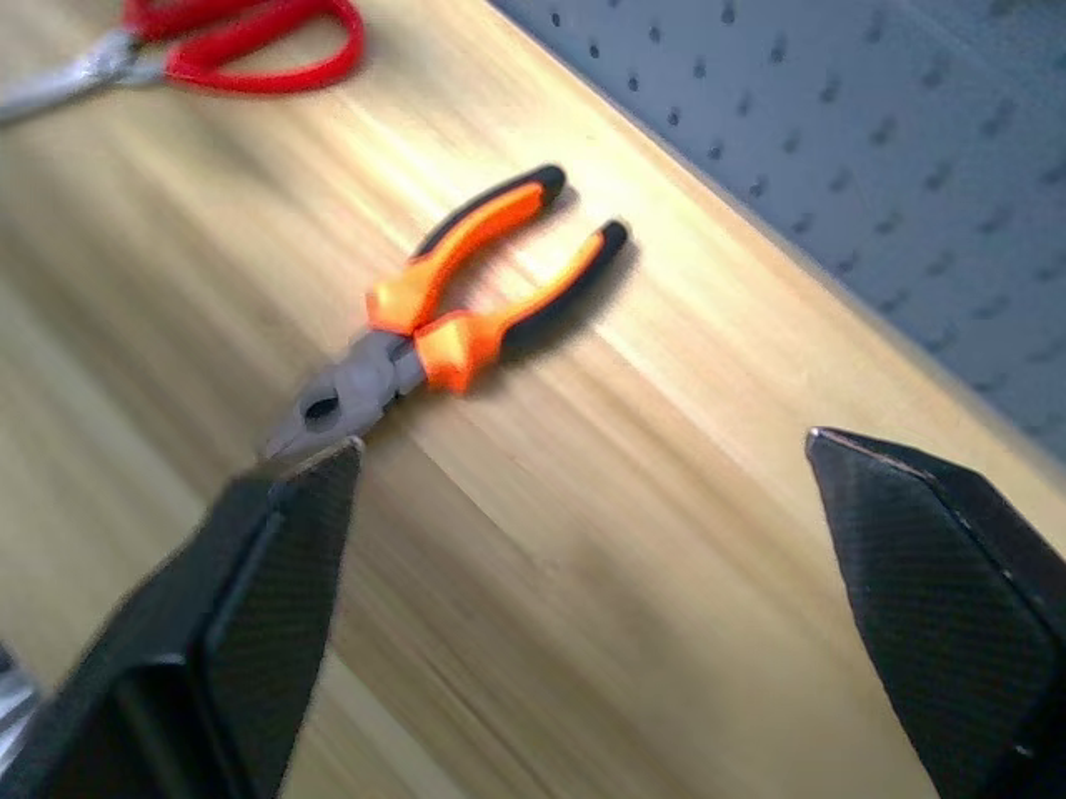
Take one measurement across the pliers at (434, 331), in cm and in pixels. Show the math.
Physical size ~ 4.3 cm
Edges: (385, 280), (476, 375)
Apparent size = sqrt((476 - 385)**2 + (375 - 280)**2) = 132 px
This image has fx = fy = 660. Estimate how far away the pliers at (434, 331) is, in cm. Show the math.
Distance from the camera = focal length * physical size / apparent size = 660 * 4.3 / 132 = 21.5 cm
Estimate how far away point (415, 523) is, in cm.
19.3
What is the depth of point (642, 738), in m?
0.179
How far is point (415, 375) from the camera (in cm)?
20.3
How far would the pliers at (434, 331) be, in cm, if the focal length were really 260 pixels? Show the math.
Distance from the camera = focal length * physical size / apparent size = 260 * 4.3 / 132 = 8.5 cm
